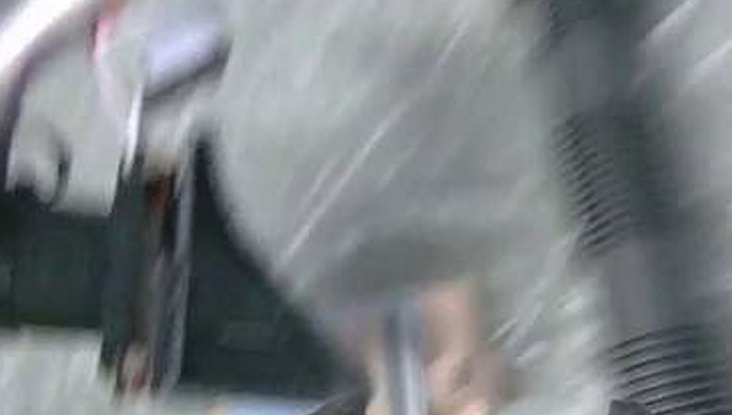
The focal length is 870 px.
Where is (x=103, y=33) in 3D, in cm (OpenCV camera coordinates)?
(-16.9, -11.3, 63.0)

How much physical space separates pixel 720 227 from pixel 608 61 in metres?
0.088

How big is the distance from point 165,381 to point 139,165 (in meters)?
0.081

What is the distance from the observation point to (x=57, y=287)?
1.118 ft

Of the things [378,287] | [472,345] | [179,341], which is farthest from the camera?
[378,287]

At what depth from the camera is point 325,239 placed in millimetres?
480

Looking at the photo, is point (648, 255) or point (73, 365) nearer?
point (648, 255)

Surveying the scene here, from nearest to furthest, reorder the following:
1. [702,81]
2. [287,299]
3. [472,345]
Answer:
[287,299] → [702,81] → [472,345]

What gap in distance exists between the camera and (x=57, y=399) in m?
0.566

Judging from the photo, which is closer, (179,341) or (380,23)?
(179,341)

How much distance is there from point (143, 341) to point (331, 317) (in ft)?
0.500

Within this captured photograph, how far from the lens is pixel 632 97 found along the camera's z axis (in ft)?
1.225

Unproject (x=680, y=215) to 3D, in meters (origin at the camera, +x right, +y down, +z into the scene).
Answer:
(0.135, 0.003, 0.360)

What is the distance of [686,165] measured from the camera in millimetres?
378

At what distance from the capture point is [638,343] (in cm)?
32.3

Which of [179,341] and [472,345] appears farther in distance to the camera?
[472,345]

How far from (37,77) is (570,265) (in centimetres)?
42.0

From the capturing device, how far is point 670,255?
339 millimetres

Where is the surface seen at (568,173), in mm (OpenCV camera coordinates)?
(86, -15, 365)

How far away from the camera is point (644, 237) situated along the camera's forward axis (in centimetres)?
34.0

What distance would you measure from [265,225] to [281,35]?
11.4cm

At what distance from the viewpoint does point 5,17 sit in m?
0.692

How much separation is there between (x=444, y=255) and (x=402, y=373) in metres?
0.063
